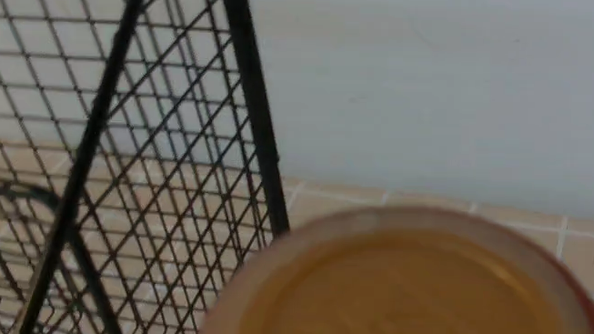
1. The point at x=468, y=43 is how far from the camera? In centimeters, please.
44.7 centimeters
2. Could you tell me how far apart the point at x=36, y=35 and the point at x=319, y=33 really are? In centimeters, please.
18.9 centimeters
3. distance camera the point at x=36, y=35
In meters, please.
0.542 meters
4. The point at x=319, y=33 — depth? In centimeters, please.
47.5 centimeters
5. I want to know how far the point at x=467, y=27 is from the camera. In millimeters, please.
441 millimeters
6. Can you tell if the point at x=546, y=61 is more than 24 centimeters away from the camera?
yes
